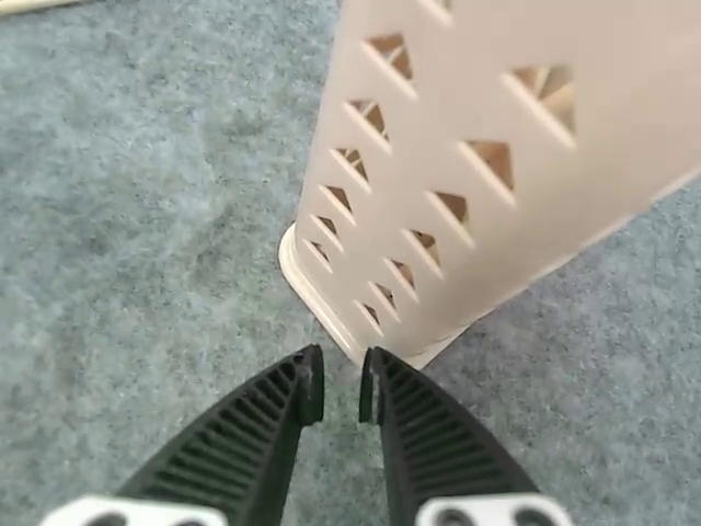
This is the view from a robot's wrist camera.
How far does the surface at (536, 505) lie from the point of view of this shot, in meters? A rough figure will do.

0.07 meters

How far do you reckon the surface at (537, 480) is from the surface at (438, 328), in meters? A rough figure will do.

0.07 meters

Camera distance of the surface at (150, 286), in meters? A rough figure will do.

0.16 meters

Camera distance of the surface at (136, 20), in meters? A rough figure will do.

0.20 meters

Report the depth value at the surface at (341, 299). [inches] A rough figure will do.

6 inches

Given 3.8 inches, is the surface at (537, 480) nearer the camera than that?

No

